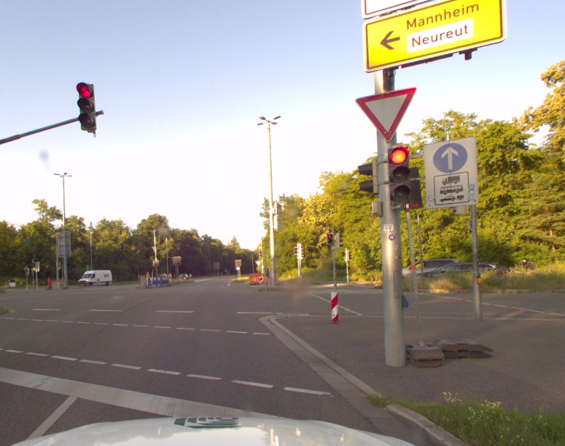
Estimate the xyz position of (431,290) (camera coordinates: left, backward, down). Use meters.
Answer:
(-6.45, -19.31, 3.11)

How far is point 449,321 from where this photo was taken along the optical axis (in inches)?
421

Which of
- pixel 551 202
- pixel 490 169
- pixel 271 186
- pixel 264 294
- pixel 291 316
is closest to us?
pixel 291 316

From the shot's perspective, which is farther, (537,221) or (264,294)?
(537,221)

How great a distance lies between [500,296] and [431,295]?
2.23m

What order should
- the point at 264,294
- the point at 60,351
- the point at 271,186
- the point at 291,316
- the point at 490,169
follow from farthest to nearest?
the point at 490,169
the point at 271,186
the point at 264,294
the point at 291,316
the point at 60,351

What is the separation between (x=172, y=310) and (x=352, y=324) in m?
6.78

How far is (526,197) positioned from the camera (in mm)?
45980

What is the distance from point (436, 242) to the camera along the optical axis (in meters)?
41.1

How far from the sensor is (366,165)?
22.5ft

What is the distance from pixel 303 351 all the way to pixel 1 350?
583cm

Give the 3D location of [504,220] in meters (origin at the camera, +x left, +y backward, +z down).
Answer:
(-19.76, -41.93, 0.10)

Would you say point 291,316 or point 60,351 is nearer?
point 60,351

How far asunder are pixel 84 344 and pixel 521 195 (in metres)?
51.5

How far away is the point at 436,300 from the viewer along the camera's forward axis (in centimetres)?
1584

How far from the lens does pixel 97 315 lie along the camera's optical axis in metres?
12.3

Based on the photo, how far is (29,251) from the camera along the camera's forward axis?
190 feet

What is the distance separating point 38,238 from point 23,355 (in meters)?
64.7

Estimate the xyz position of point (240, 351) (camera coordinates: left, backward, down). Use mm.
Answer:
(781, -6946, 2294)

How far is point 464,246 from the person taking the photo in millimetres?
41041

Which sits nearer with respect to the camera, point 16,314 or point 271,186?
point 16,314

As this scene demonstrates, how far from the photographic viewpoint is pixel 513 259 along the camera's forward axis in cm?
3931

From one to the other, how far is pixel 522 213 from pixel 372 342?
1718 inches
